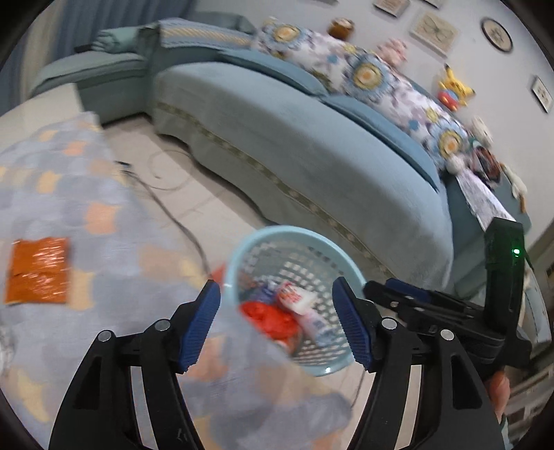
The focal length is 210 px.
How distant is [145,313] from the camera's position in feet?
0.509

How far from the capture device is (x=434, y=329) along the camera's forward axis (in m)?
0.101

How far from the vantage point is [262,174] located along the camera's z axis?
74.3 cm

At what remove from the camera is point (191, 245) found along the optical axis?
66.5cm

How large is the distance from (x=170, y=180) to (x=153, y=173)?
0.090 m

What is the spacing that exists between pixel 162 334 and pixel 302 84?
105.8cm

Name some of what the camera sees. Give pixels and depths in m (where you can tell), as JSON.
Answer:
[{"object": "orange wrapper", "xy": [37, 270]}, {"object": "patterned tablecloth", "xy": [69, 193]}, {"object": "blue sofa", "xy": [311, 155], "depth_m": 0.614}]

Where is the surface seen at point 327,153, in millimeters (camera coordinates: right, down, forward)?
(147, -225, 590)

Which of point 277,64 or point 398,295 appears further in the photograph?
point 277,64

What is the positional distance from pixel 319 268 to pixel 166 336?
405mm

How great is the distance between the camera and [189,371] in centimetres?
14.0

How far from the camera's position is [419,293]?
0.187 meters

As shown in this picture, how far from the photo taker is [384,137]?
77.0cm

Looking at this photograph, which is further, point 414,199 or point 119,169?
point 414,199

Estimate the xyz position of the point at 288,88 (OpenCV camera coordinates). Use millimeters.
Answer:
(48, -617, 789)

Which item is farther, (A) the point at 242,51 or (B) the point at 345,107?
(A) the point at 242,51

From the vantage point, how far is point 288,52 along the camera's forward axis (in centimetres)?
90.1

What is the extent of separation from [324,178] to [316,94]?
20.49 inches
